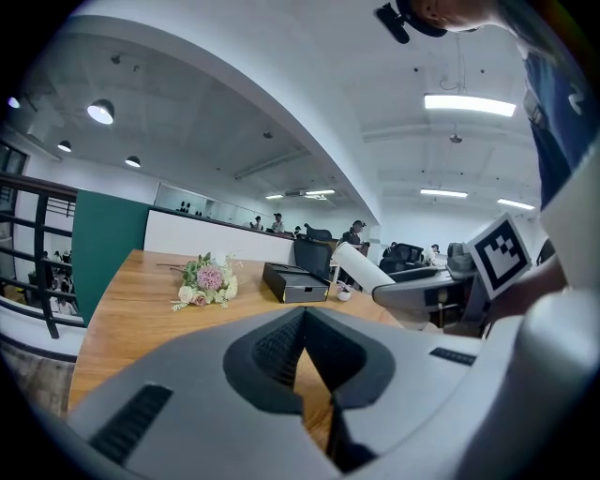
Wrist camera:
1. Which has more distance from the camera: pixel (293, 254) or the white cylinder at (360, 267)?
Pixel (293, 254).
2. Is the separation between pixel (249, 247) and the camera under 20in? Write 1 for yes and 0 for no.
0
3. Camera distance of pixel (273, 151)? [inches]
Approximately 145.5in.
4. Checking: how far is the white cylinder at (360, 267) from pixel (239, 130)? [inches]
Approximately 166.5in.
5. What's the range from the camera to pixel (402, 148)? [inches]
Approximately 97.2in.
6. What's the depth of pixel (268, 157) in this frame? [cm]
Approximately 404.6cm.
